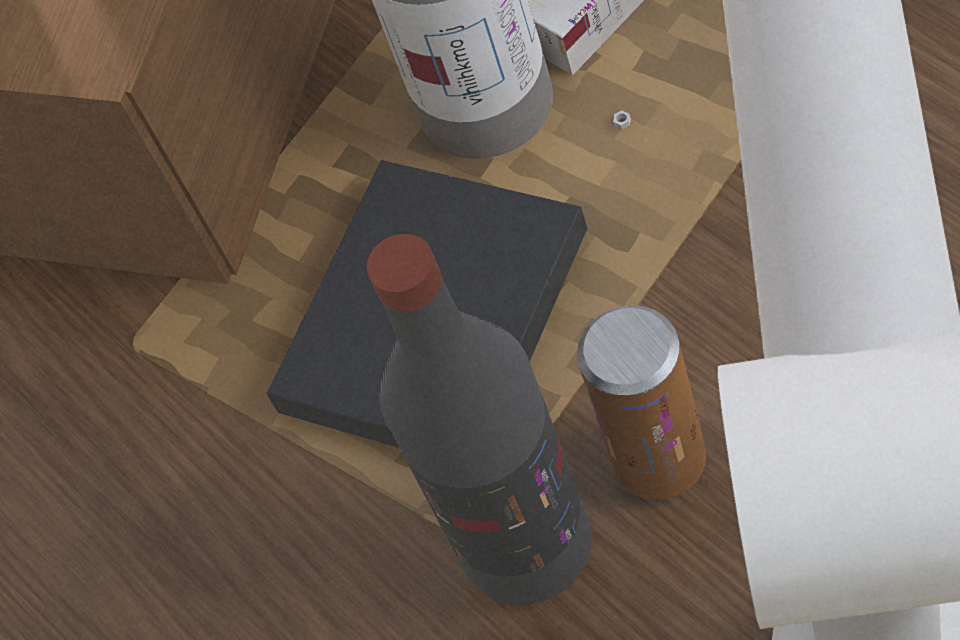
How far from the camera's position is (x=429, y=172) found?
1.276 meters

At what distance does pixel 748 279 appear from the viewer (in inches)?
48.20

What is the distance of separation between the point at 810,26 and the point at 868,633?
0.364 meters

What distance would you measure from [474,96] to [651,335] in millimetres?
252

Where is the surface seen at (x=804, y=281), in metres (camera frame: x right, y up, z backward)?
(0.103, 0.012, -0.657)

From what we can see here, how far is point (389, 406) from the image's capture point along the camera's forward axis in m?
0.997

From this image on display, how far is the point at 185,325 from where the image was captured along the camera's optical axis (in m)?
1.287

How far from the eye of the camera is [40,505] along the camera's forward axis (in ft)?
4.086

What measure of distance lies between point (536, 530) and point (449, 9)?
0.308 m

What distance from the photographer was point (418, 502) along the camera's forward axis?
3.911 ft

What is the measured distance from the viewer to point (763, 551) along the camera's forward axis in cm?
60.9

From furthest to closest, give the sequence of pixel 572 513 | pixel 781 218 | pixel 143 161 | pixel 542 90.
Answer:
1. pixel 542 90
2. pixel 143 161
3. pixel 572 513
4. pixel 781 218

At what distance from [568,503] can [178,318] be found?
1.054 ft

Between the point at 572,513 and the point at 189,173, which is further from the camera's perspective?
the point at 189,173

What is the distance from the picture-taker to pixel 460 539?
1086 mm

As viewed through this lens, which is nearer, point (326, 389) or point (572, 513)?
point (572, 513)

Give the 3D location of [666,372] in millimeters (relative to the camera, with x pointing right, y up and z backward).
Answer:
(95, -27, -1054)
